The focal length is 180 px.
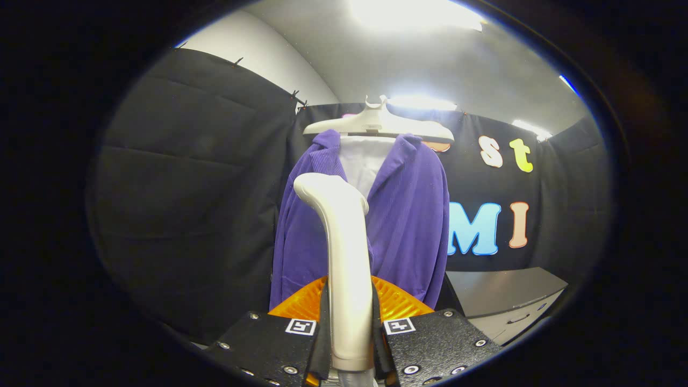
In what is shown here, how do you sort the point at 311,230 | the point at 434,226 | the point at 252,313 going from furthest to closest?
1. the point at 311,230
2. the point at 434,226
3. the point at 252,313

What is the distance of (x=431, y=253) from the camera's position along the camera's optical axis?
0.987 ft

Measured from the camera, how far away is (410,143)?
32.7 cm

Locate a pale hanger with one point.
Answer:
(379, 124)

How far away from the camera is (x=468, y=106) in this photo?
209.0cm

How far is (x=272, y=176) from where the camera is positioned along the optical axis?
91.8 centimetres

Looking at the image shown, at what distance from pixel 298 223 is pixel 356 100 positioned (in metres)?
3.309

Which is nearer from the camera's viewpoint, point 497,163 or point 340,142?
point 340,142

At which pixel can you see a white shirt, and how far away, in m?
(363,161), 0.368 m

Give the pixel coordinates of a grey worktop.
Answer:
(500, 290)

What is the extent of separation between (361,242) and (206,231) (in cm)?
77.5

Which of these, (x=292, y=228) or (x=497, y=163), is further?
(x=497, y=163)

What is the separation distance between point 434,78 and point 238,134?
264.8cm

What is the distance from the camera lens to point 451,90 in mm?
1848

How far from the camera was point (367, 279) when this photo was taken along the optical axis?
0.356ft

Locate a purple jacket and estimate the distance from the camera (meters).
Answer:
(414,215), 0.314 meters

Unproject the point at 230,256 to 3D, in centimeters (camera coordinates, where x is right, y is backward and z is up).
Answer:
(-56.6, -65.7, -30.6)

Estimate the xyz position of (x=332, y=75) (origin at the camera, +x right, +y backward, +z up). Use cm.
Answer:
(-25.8, -206.3, 222.6)

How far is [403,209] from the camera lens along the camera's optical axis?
0.312 metres

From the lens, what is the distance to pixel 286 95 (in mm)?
999

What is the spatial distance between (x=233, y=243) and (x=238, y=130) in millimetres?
636
